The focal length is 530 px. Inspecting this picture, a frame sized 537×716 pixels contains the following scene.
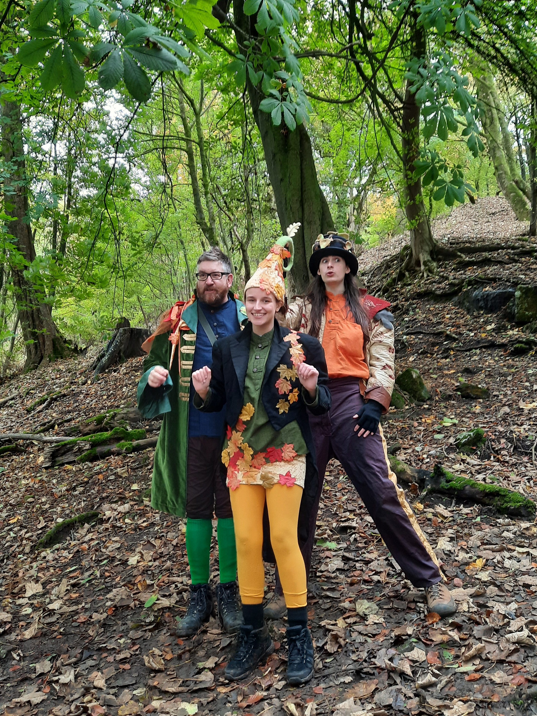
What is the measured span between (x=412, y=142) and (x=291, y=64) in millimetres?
4138

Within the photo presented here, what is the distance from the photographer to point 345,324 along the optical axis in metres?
3.04

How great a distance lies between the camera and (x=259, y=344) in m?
2.79

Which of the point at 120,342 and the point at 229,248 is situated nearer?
the point at 120,342

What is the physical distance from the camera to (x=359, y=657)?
274cm

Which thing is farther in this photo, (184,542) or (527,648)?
(184,542)

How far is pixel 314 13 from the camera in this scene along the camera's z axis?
725 cm

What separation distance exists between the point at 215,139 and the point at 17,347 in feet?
24.9

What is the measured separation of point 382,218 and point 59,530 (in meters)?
16.1

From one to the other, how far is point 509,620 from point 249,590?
1352mm

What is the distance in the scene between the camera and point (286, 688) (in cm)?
261

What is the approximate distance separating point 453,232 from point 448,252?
18.5 feet

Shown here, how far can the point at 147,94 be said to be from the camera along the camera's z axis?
162 cm

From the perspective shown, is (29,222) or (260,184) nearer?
(29,222)

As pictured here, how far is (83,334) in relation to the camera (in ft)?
54.9

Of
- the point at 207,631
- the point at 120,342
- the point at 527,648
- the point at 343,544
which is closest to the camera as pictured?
the point at 527,648

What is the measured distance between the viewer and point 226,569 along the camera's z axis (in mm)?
3276

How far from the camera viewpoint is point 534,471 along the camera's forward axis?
438cm

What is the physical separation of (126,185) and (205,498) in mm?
4867

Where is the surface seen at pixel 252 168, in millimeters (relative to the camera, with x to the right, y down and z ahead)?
(-258, -3077, 8427)

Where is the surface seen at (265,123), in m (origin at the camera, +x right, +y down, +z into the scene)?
(-0.03, -2.45, 5.38)

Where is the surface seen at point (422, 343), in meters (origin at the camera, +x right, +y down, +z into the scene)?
(2.19, -0.22, 7.57)

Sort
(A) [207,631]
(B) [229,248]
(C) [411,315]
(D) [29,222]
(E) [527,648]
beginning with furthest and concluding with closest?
(B) [229,248], (C) [411,315], (D) [29,222], (A) [207,631], (E) [527,648]
